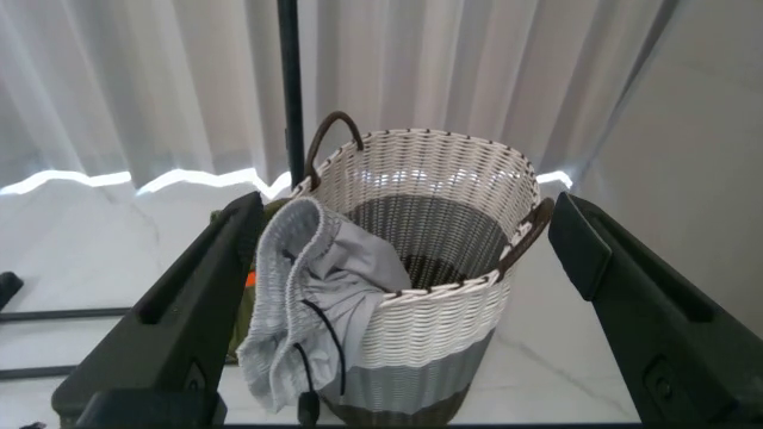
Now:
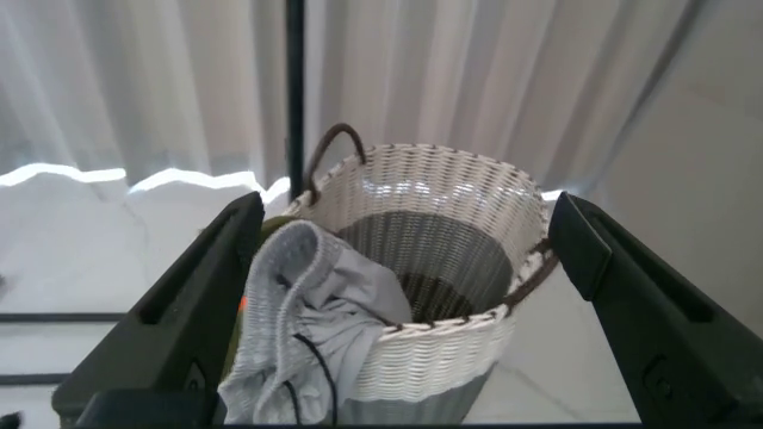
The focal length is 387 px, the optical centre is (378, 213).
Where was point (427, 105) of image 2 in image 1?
[422, 94]
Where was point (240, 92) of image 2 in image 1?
[238, 90]
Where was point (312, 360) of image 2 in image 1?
[320, 324]
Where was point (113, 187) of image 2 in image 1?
[121, 190]
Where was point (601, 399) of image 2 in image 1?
[600, 368]
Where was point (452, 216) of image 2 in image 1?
[449, 197]
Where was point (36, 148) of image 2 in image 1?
[45, 156]
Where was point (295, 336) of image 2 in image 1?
[303, 302]
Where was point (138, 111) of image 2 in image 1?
[141, 114]
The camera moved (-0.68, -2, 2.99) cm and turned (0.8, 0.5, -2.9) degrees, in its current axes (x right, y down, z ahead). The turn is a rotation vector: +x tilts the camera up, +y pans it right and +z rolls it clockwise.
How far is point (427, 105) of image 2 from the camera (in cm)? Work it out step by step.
Same point in image 1: (422, 94)
Lens distortion: small
With the camera's turn undone = (422, 94) rotated by (-0.8, -0.5, 2.9) degrees = (424, 102)
Disparity in x = 424 - 427 = -3 px, too small to triangulate
Estimated depth ≈ 122.4 cm
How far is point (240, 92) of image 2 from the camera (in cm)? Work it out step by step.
Same point in image 1: (238, 90)
Lens distortion: small
With the camera's turn undone = (238, 90) rotated by (-0.8, -0.5, 2.9) degrees = (241, 89)
Disparity in y = 89 - 92 = -3 px, too small to triangulate
Estimated depth ≈ 116.2 cm
